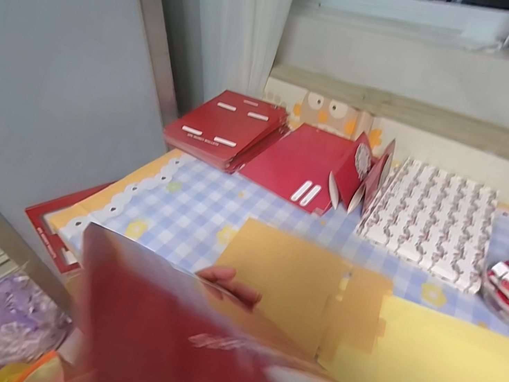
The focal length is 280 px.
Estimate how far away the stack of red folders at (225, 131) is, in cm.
67.8
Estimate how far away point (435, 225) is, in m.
0.496
